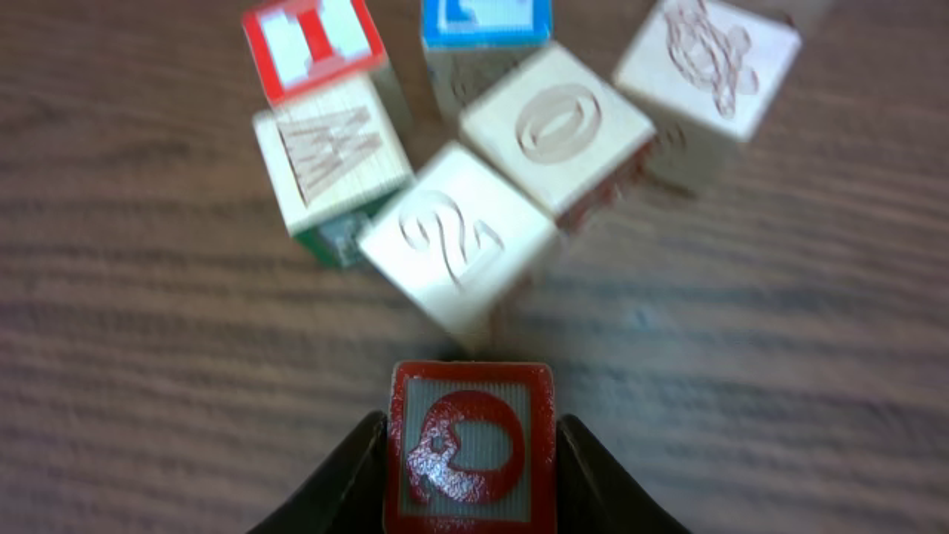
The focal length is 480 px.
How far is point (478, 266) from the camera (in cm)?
9.4
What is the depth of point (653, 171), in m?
0.124
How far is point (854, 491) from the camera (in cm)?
10.2
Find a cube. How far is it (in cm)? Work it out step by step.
Position in the image: (700, 74)
Endpoints: (628, 50), (759, 122)
Size in the image = √((759 − 628)² + (122 − 50)²) = 149 px
Physical size ≈ 3.1 cm
Depth = focal length × physical size / size in the image = 480 × 3.1 / 149 = 10.0 cm
